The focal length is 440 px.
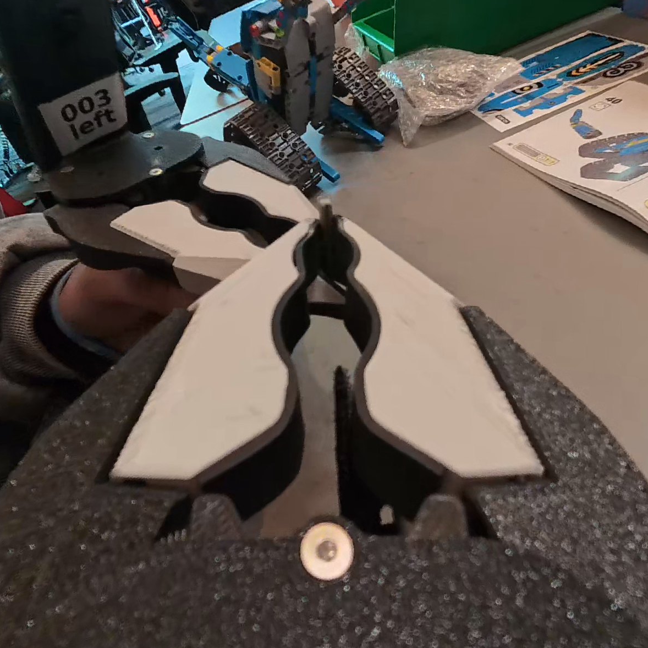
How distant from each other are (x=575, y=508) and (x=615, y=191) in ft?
0.84

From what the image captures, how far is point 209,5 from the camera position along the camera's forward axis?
7.968 ft

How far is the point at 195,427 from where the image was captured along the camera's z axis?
73 millimetres

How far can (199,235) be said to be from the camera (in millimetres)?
165

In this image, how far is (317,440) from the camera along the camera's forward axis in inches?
9.27

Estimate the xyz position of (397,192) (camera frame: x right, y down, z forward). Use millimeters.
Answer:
(62, -112, 361)

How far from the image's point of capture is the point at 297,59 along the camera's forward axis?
339 mm

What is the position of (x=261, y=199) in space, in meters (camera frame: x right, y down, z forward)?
(-0.026, -0.053, 0.180)

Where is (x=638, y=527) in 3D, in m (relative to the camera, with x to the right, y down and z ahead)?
(0.041, 0.026, 0.061)

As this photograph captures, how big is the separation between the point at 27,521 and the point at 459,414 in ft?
0.21

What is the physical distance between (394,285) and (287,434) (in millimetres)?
44

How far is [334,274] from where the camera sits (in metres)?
0.14

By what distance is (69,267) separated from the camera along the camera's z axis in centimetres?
27.5

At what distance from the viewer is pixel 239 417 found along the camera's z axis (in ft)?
0.24

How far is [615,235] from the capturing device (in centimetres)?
25.3
